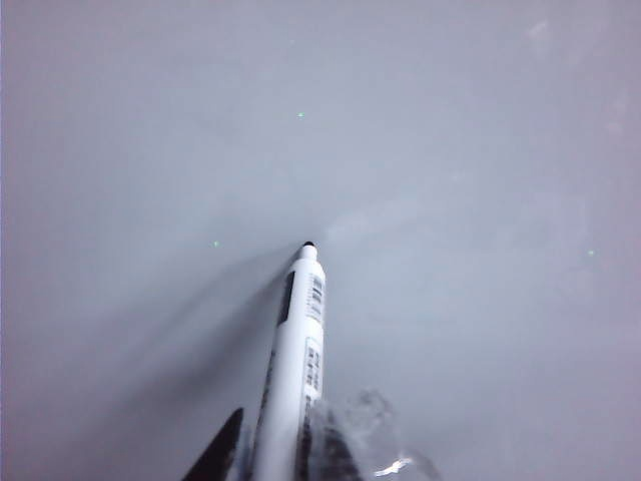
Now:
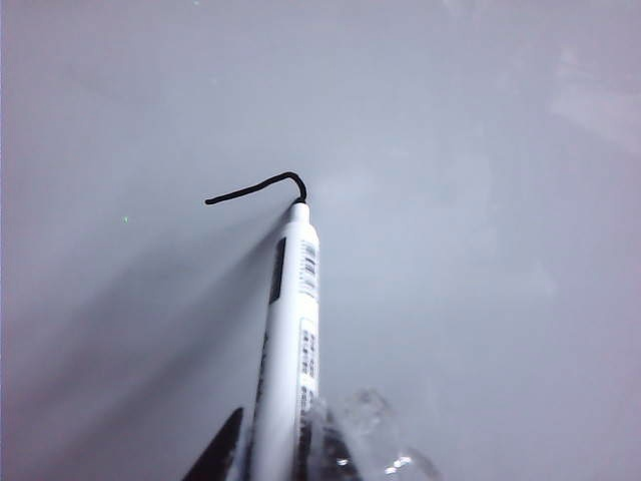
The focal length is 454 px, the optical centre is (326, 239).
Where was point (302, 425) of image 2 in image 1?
moved
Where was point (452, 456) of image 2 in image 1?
out of view
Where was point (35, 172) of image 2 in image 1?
[169, 208]
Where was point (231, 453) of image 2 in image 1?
on the gripper
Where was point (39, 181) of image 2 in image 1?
[171, 216]
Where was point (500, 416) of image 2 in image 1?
out of view
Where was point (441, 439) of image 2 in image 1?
out of view
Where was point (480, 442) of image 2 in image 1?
out of view
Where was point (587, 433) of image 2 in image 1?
out of view
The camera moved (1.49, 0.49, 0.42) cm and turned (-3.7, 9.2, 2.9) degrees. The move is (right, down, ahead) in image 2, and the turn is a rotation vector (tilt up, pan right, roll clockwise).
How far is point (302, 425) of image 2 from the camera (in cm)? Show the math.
Same point in image 1: it moved, so can't triangulate
Estimated depth ~ 10.2 cm
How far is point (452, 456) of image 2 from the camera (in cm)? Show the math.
Same point in image 1: out of view, so can't triangulate
Estimated depth ~ 22.3 cm
